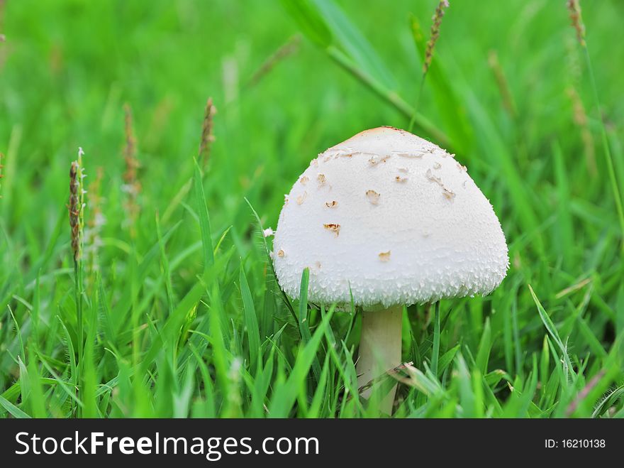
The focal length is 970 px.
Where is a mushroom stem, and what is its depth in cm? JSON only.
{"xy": [380, 349], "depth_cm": 36.6}
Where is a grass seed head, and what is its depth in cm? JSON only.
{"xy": [76, 204], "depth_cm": 32.2}
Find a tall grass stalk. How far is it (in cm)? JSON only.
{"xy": [76, 246], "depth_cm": 33.2}
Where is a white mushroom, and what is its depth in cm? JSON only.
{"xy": [386, 231], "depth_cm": 32.8}
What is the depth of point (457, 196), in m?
0.340
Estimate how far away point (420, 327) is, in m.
0.405
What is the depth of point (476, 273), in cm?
33.3
